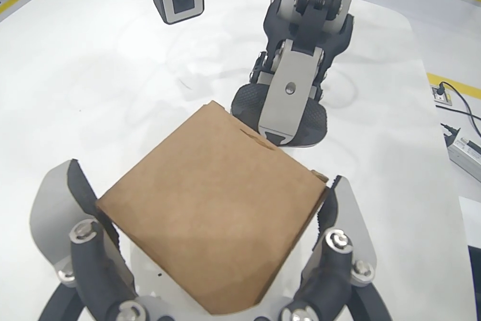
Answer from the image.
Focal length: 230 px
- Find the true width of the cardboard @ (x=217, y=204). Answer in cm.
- About 8.1 cm.
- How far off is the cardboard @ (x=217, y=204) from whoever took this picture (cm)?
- About 10.4 cm.
